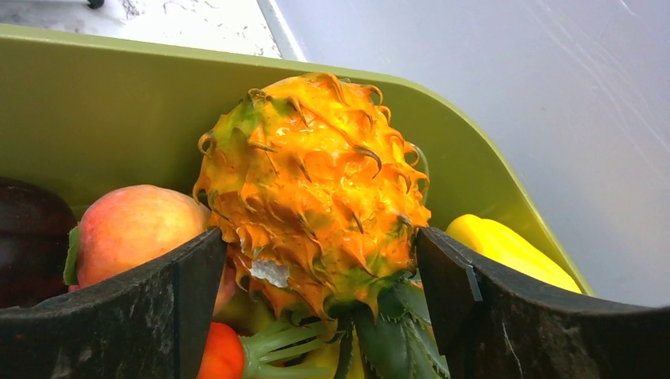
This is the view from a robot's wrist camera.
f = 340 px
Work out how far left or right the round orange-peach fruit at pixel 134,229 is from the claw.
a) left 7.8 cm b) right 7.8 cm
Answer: a
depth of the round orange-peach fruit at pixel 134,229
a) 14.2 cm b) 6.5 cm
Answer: a
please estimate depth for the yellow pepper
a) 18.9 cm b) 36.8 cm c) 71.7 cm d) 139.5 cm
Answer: a
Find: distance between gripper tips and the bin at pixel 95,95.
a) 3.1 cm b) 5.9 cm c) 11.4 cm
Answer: c
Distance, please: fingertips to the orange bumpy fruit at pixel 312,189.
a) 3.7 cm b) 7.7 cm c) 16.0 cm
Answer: a
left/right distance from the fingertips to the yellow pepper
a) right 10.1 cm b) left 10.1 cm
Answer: a
